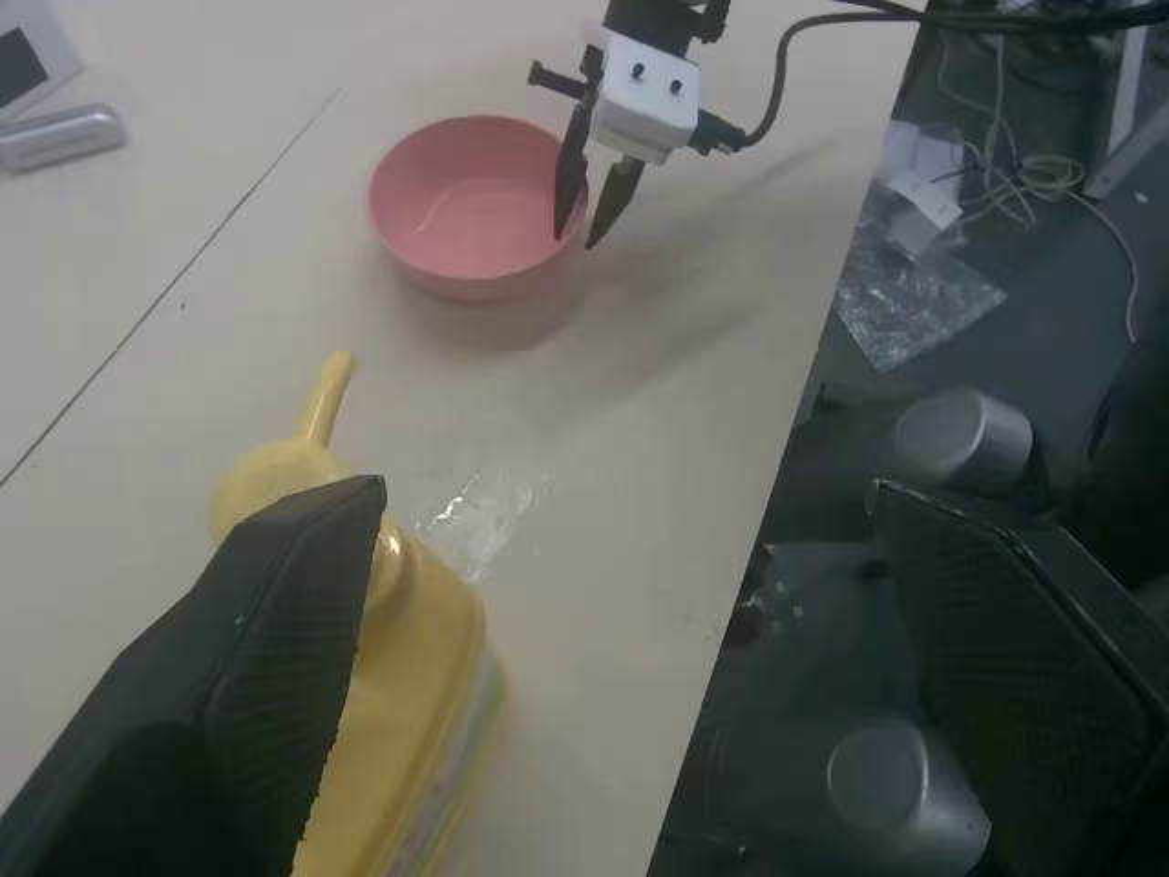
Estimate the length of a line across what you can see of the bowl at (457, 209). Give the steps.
Physical size ≈ 12.7 cm
Endpoints: (369, 209), (585, 209)
Apparent size = 585 - 369 = 216 px
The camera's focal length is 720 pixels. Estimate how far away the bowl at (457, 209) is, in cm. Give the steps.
Depth = focal length × physical size / apparent size = 720 × 12.7 / 216 = 42.3 cm
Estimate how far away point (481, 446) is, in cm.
38.9
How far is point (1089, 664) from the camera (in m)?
0.062
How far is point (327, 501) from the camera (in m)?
0.085
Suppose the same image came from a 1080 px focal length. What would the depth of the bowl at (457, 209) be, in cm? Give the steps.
Depth = focal length × physical size / apparent size = 1080 × 12.7 / 216 = 63.5 cm
